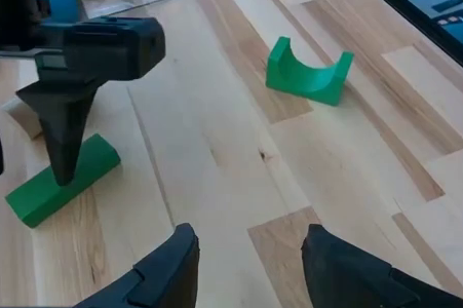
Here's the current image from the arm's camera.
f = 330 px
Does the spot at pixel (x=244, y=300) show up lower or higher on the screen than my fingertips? Lower.
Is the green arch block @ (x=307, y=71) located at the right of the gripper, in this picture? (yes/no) Yes.
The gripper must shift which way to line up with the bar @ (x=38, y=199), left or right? Left.
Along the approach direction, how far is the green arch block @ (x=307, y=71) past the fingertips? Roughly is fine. 19 centimeters.
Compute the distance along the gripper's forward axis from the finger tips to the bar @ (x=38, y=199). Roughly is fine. 10 centimeters.
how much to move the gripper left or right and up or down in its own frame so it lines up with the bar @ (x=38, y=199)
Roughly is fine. Left 13 centimeters / down 3 centimeters.
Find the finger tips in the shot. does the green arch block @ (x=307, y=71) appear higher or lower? Higher.
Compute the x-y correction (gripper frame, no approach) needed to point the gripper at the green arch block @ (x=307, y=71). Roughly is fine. Right 6 centimeters / up 5 centimeters.
